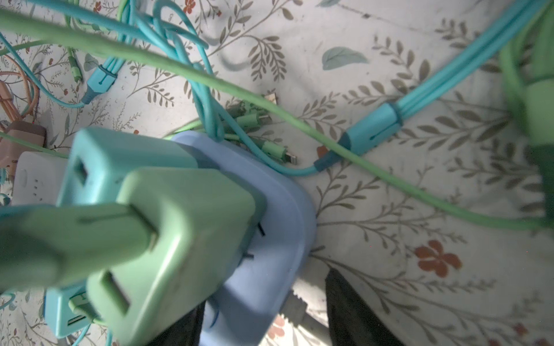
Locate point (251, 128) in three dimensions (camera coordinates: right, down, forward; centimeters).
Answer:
(-1.0, -2.4, 12.3)

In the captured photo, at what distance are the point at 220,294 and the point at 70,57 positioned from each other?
29.4cm

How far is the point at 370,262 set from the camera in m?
0.094

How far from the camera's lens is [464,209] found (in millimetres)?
79

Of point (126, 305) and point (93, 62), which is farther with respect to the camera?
point (93, 62)

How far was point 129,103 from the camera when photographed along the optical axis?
17.7 centimetres

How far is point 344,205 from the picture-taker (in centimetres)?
9.9

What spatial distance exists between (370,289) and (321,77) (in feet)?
0.342

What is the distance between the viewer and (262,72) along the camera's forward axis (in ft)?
0.398

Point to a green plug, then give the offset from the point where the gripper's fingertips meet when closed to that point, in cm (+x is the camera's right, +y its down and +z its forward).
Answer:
[179,236], offset (-1.8, -3.6, -5.2)

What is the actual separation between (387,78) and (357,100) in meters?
0.015

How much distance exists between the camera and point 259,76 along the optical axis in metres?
0.122

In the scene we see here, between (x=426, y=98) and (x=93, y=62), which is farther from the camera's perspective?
(x=93, y=62)

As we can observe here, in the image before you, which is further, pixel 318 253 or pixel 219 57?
pixel 219 57

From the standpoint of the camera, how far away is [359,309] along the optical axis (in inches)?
2.61

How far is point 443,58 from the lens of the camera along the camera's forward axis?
0.277ft

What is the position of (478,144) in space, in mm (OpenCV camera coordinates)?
(86, -9, 79)

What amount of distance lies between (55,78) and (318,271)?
0.360 meters
